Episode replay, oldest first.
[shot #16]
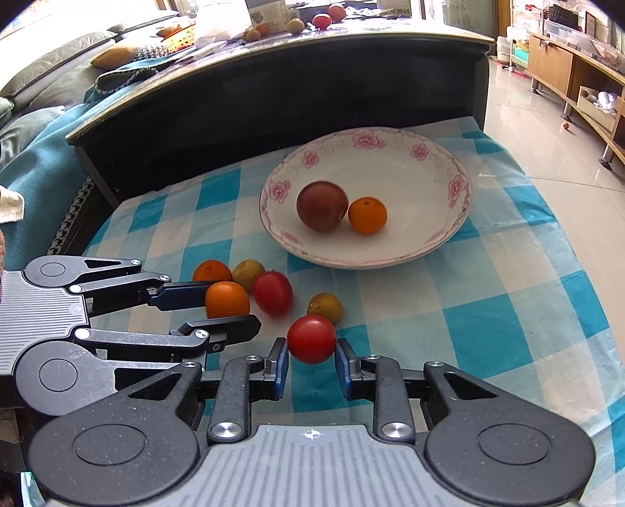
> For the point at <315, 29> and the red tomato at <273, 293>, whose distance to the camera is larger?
the point at <315, 29>
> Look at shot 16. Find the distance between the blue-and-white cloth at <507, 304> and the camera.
175 millimetres
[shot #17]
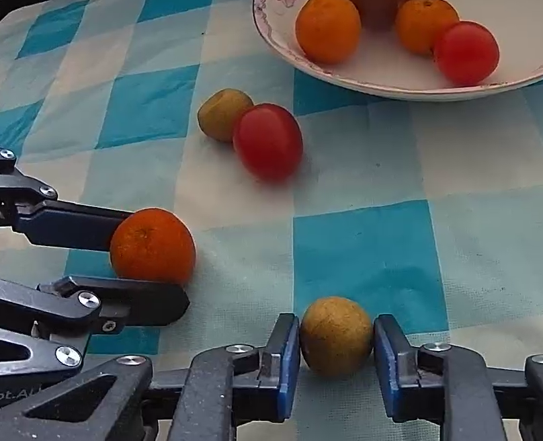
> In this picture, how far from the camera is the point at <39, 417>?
74 millimetres
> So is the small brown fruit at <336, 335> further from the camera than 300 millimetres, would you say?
no
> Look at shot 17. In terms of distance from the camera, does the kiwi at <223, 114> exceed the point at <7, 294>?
yes
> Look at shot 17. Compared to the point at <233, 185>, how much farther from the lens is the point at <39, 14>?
146 millimetres
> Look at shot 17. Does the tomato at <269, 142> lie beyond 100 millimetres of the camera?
yes
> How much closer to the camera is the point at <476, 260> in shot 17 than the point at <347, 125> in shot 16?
142 millimetres
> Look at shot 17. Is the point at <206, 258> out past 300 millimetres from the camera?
no
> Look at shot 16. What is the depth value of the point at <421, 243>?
204 millimetres
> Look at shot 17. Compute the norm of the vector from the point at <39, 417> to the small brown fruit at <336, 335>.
83 millimetres
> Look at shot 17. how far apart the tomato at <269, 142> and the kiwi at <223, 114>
33 millimetres
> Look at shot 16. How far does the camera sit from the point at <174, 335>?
127 millimetres
